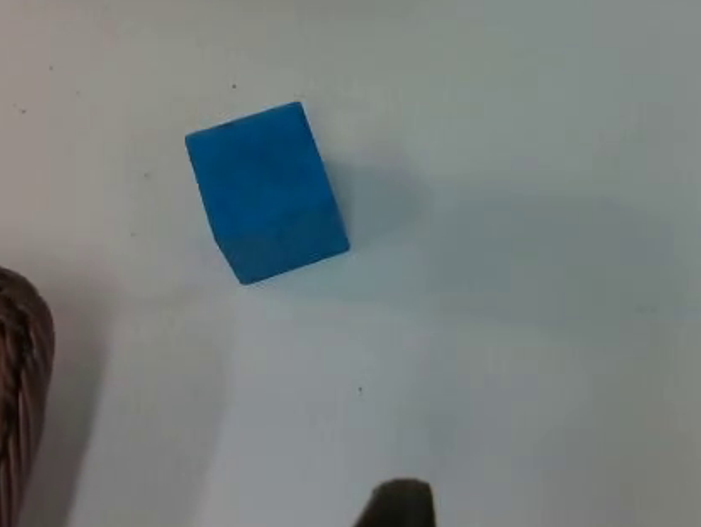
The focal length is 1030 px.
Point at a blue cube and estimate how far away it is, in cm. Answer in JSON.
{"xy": [267, 194], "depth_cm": 40.3}
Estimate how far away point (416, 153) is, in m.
0.47
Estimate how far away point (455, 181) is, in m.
0.46
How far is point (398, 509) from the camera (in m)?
0.11
